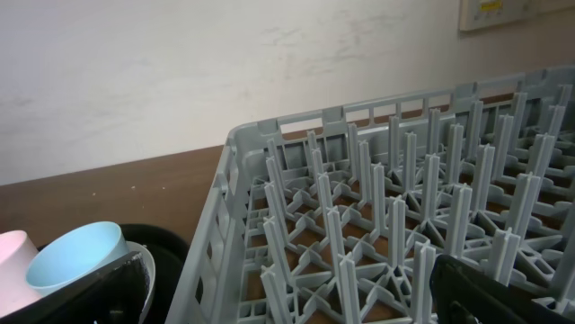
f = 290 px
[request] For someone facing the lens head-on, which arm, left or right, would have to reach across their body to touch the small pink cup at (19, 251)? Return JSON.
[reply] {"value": "left"}
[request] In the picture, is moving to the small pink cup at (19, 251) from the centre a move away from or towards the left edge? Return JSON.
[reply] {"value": "towards"}
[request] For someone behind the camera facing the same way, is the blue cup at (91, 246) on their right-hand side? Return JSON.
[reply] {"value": "no"}
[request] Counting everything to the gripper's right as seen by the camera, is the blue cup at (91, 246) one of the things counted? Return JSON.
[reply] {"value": "no"}
